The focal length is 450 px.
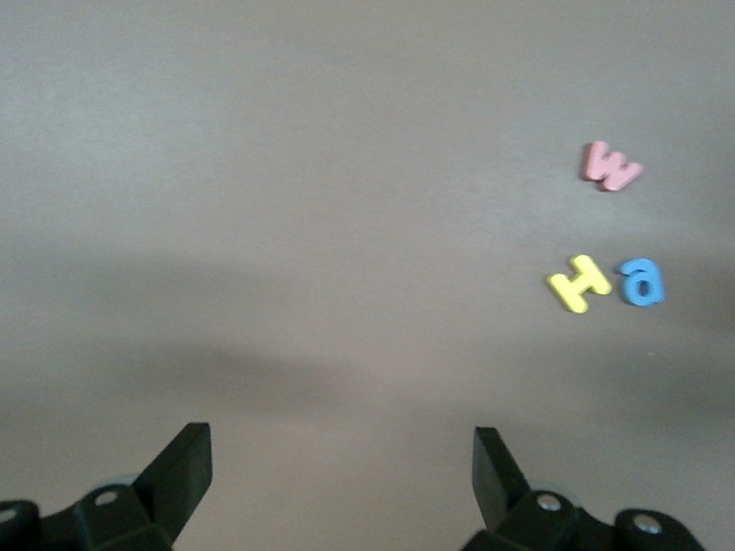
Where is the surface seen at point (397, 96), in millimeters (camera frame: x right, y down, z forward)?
(18, -121, 293)

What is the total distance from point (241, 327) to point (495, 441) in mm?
212

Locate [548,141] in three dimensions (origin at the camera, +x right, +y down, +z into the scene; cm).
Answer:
(11.9, -9.4, 29.8)

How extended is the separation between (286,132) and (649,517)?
0.273 metres

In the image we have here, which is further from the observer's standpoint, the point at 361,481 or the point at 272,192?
the point at 361,481

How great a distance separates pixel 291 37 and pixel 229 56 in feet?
0.139

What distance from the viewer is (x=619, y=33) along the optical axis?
0.960ft

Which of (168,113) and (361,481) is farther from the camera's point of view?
(361,481)

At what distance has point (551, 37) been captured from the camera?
29.2 centimetres

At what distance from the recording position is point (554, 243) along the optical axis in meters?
0.305

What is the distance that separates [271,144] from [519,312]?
20.4cm

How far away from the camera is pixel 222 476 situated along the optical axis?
0.315 metres

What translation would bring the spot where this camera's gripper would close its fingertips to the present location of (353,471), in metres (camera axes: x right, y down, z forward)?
(-0.003, 0.074, 0.153)

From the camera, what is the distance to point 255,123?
292 millimetres

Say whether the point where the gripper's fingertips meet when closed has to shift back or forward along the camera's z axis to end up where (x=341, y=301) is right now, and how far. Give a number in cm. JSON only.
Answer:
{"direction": "forward", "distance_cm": 14.1}

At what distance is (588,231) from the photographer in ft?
1.000

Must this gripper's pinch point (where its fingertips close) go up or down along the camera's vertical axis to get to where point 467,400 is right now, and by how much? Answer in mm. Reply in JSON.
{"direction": "down", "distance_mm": 23}

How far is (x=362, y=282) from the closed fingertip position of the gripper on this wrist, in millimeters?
153

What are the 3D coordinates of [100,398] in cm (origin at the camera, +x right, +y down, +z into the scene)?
(-18.9, 8.3, 30.8)

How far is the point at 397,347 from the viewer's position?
1.015ft

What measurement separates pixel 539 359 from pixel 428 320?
3.30 inches

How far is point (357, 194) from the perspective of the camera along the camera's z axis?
0.979ft

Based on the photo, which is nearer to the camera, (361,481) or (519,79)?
(519,79)

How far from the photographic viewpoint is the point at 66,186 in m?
0.293

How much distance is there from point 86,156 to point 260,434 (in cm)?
22.1
